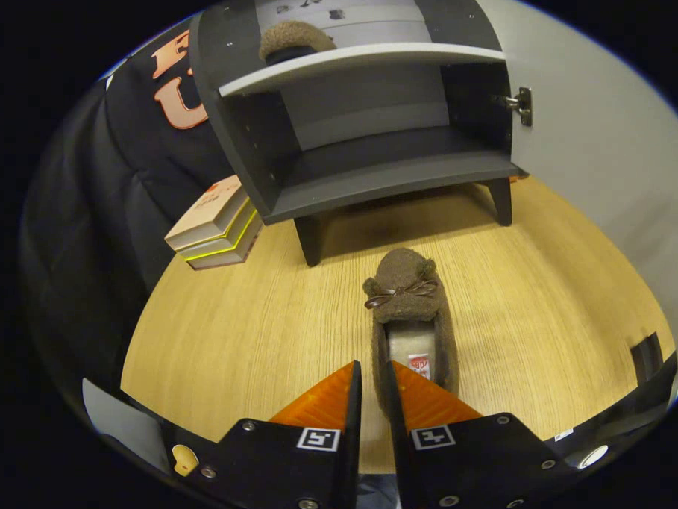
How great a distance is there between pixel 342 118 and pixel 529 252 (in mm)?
428

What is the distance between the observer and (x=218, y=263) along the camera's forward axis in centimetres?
44.6

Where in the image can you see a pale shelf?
(382, 54)

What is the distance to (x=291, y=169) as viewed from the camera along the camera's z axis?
381 mm

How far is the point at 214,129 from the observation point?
0.20 metres

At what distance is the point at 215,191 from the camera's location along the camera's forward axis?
19.06 inches

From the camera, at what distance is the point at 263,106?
11.54 inches

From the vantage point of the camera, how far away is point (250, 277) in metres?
0.40

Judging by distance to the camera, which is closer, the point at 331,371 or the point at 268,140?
the point at 331,371

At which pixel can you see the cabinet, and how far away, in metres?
(362, 137), 0.438 metres

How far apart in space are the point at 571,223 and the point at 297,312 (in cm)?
47.3

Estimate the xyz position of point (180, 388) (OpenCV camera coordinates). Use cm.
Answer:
(-25.7, 22.8, 26.2)

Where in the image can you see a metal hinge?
[520, 104]

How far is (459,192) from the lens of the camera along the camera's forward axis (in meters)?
0.41

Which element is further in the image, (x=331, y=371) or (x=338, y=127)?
(x=338, y=127)

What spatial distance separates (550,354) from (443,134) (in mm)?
427

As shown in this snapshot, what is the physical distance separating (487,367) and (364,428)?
0.464 ft

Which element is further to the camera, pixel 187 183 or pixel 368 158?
pixel 187 183

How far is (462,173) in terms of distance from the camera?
24.9 cm

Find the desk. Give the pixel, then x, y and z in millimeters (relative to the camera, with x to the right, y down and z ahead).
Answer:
(242,338), at (-138, 131, 306)

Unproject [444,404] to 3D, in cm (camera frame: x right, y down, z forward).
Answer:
(4.3, 7.4, 7.9)
